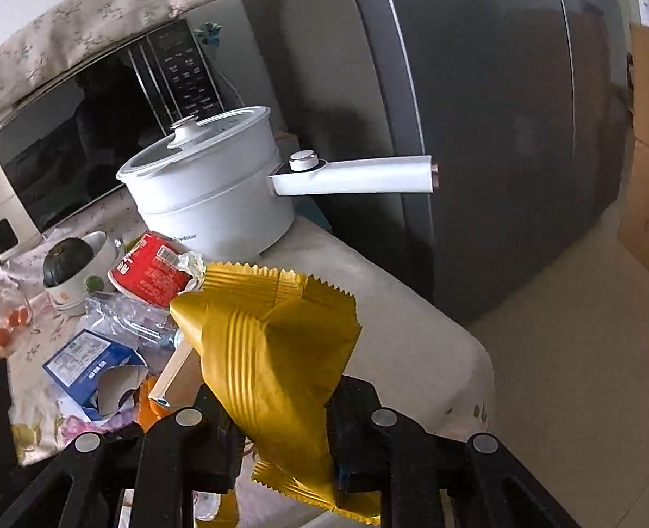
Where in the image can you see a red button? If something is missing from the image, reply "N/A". N/A
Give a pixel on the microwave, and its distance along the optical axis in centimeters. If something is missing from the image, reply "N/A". (70, 134), 44 cm
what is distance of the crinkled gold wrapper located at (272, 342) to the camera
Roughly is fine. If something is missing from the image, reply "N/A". That's 8 cm.
